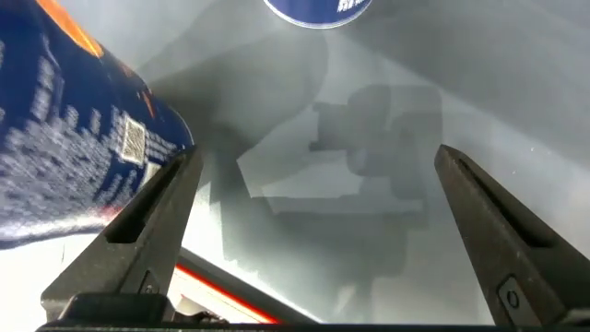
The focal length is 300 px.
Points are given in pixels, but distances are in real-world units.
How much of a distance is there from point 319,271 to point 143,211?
3.26 inches

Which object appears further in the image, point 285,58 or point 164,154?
point 285,58

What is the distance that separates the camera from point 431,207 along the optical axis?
150 mm

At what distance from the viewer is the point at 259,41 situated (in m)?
0.158

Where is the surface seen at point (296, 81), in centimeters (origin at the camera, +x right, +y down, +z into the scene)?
(0.1, -4.5, 15.5)

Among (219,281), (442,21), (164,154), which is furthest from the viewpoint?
(442,21)

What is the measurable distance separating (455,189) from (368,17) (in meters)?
0.108

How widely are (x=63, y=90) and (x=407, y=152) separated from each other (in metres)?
0.140

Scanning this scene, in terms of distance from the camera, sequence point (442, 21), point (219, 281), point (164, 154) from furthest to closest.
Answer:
point (442, 21) > point (219, 281) > point (164, 154)

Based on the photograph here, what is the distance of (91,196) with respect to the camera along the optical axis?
0.083 meters

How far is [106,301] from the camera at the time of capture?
0.206 ft

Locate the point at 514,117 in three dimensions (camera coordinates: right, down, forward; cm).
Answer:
(11.9, -2.8, 16.3)

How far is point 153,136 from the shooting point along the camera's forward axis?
102 mm

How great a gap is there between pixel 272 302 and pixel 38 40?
0.123m

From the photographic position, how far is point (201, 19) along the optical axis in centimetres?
15.8

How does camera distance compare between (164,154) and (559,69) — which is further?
(559,69)

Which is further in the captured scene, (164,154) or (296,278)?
(296,278)

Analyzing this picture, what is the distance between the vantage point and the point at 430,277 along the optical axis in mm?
144

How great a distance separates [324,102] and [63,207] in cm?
11.6

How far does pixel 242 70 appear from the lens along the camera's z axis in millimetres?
154

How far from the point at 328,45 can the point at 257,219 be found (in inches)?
3.85

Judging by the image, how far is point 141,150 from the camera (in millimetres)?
96

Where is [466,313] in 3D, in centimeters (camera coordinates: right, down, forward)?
(8.2, 6.9, 14.3)
